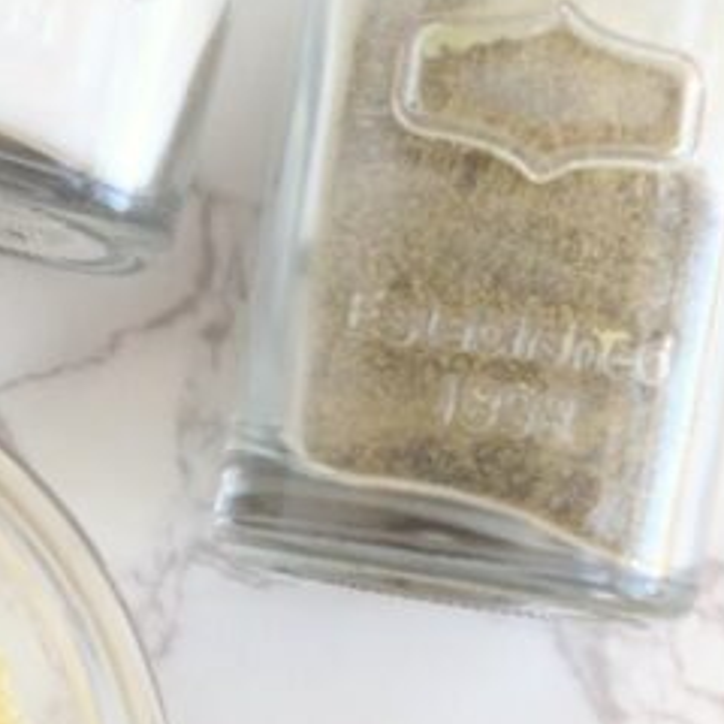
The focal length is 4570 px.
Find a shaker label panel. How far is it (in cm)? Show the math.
Location: (547, 92)
Opposite edges: (399, 73), (701, 116)
Apparent size = √((701 - 399)² + (116 - 73)²) = 305 px
Real size ≈ 2.8 cm
Distance = focal length · real size / apparent size = 4570 · 2.8 / 305 = 42.0 cm
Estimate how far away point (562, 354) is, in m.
0.431
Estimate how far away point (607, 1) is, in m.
0.429
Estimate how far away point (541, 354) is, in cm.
43.1
